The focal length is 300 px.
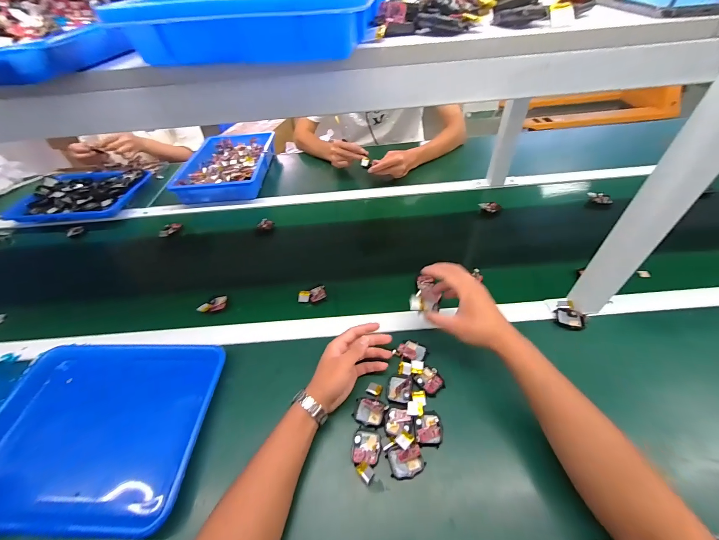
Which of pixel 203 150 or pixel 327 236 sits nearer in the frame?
pixel 327 236

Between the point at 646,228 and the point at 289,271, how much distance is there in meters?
0.716

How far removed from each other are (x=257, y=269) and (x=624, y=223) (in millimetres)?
752

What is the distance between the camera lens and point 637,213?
0.418 m

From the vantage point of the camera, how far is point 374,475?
39.7cm

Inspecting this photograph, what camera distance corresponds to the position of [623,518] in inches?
11.99

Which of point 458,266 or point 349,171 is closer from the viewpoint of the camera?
point 458,266

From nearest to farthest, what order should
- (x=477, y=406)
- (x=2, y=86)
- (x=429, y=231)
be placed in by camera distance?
(x=2, y=86)
(x=477, y=406)
(x=429, y=231)

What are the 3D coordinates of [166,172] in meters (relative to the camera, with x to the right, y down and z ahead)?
(-0.646, -0.326, 1.013)

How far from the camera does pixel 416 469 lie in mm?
396

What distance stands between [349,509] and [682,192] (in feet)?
1.854

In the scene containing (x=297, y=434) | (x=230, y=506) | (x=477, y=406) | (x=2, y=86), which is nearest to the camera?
(x=2, y=86)

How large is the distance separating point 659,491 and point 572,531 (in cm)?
12.1

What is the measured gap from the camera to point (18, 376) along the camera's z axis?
542 mm

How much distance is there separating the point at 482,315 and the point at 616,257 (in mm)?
245

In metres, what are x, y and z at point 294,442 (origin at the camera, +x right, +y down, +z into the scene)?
(-0.084, 0.223, 0.393)

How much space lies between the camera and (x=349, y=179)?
97.4 cm

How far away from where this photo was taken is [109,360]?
1.907ft

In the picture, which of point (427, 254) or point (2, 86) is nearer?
point (2, 86)

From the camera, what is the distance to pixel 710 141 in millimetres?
330

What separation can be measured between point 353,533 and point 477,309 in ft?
1.036

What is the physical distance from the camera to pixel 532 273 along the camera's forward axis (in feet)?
2.326

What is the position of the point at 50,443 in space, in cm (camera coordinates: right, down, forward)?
(-48.9, 27.5, 48.0)
